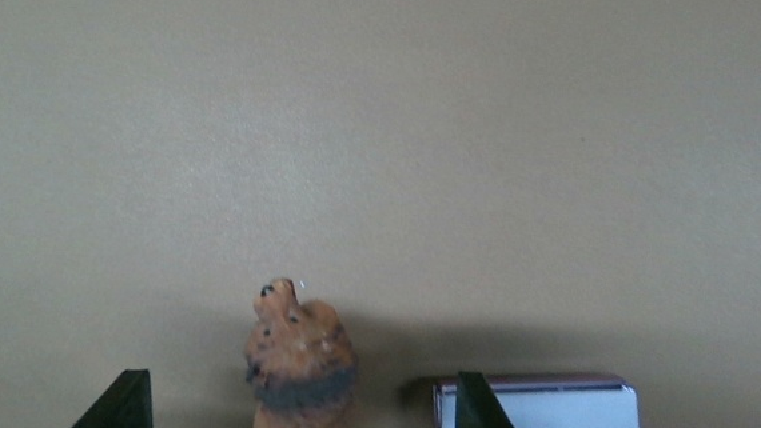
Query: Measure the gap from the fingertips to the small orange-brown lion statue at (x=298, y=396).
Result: 2.6cm.
